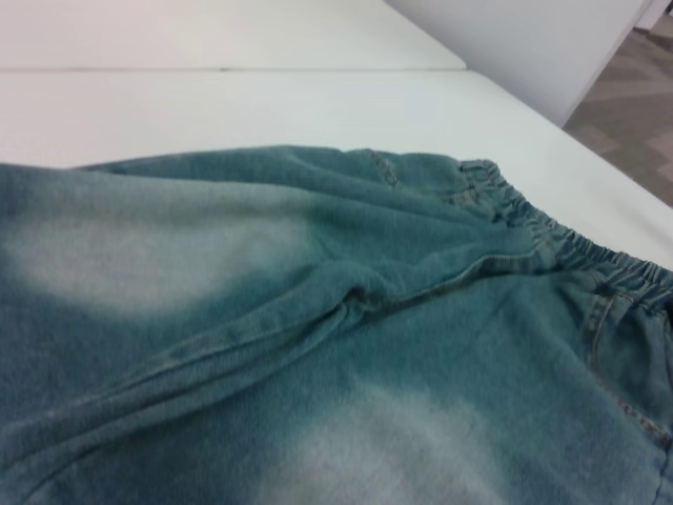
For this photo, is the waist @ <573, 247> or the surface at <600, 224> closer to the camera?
The waist @ <573, 247>
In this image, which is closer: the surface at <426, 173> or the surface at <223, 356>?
The surface at <223, 356>
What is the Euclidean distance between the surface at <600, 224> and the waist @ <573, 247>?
Around 173 mm
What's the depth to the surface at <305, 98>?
Around 594 mm
